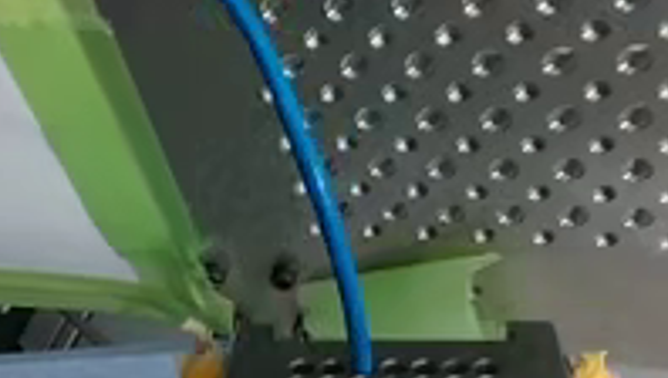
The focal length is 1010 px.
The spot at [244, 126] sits 33.7 centimeters from the camera.
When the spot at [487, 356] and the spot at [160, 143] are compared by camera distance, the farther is the spot at [160, 143].
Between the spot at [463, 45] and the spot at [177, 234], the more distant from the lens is the spot at [177, 234].
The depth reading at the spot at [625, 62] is 28.1 centimeters.
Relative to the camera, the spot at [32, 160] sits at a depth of 38.1 centimeters.
